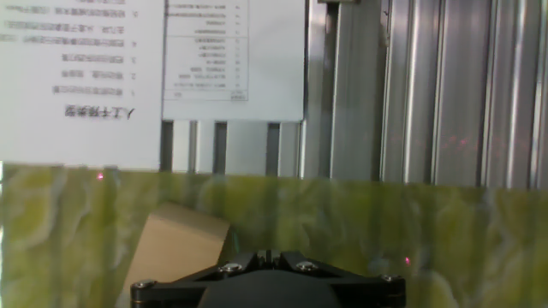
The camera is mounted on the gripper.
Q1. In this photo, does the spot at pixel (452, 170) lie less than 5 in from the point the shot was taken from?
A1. Nope.

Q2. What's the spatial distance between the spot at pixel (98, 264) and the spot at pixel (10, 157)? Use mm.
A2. 102

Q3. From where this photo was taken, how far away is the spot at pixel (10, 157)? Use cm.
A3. 28.5

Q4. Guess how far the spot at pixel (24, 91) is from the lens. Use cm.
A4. 28.3

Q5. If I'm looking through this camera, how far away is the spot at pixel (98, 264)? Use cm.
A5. 29.0

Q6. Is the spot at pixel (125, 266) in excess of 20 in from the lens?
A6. Nope.

